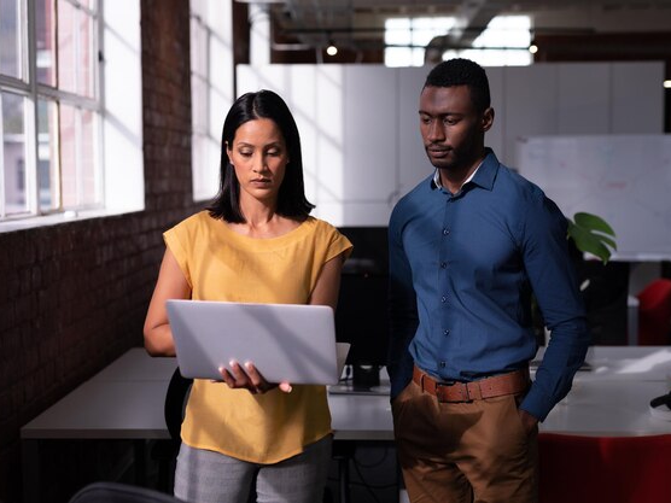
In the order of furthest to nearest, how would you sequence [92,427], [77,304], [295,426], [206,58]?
[206,58] > [77,304] > [92,427] > [295,426]

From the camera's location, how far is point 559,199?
8745 millimetres

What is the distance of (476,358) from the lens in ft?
7.03

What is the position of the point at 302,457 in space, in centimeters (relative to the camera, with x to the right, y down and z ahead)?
(-7, 41, 203)

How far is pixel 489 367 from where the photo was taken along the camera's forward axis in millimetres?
2139

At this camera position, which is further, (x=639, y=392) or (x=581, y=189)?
(x=581, y=189)

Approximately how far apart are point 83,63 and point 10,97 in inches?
46.9

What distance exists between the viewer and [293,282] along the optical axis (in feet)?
6.66

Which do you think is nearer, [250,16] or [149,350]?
[149,350]

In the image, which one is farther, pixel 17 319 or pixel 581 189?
pixel 581 189

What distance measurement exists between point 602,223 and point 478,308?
1.61m

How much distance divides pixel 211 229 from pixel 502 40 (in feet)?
42.8

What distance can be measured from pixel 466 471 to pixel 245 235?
0.69m

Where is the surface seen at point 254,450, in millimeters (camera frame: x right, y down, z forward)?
(-160, 392, 1995)

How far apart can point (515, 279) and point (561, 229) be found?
5.8 inches

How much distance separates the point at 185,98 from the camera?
6.39m

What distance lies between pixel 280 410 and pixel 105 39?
3.39 meters

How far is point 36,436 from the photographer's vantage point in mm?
3070

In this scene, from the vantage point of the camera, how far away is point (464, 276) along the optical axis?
2.16 meters

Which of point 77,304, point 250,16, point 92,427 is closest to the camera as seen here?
point 92,427

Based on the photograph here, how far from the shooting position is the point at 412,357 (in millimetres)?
2303

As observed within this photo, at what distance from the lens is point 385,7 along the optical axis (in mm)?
13236

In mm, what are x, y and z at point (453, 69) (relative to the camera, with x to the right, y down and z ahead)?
(245, -380, 2109)
